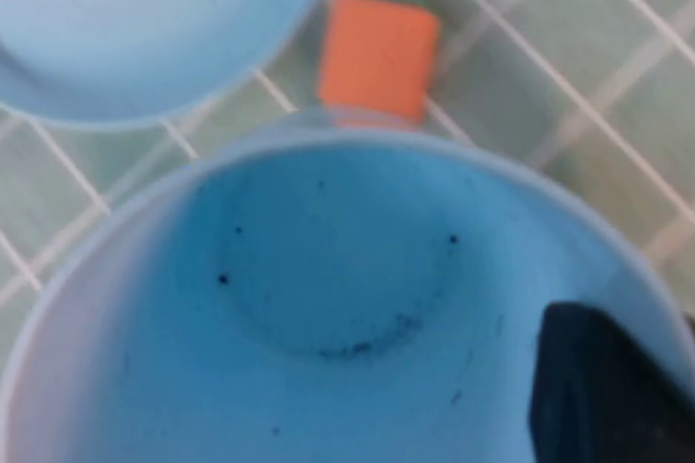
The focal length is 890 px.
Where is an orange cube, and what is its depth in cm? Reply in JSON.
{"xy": [379, 55], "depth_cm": 32.2}
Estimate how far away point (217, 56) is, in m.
0.360
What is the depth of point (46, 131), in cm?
37.3
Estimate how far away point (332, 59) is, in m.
0.326
